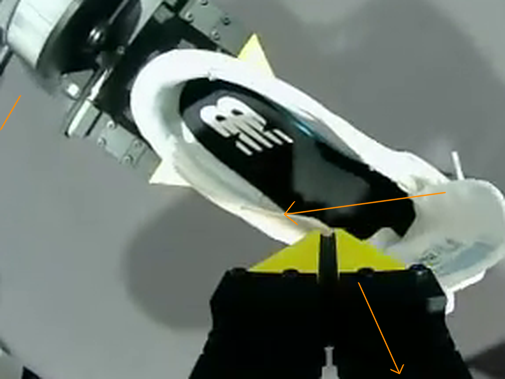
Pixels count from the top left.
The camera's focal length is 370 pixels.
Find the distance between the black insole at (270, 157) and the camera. approximately 25.4 centimetres
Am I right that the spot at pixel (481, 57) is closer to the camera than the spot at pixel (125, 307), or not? yes
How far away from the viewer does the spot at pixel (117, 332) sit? approximately 32.6 centimetres
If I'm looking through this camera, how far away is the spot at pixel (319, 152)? approximately 24.8 centimetres
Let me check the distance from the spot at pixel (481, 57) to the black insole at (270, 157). approximately 21.2 centimetres
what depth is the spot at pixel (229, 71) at approximately 19.2 centimetres
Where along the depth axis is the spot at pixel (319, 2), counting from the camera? approximately 26.9 centimetres
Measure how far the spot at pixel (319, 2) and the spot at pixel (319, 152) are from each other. approximately 12.6 centimetres
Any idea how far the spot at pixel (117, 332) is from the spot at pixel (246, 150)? approximately 22.4 centimetres
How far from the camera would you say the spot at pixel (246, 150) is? approximately 25.3 centimetres
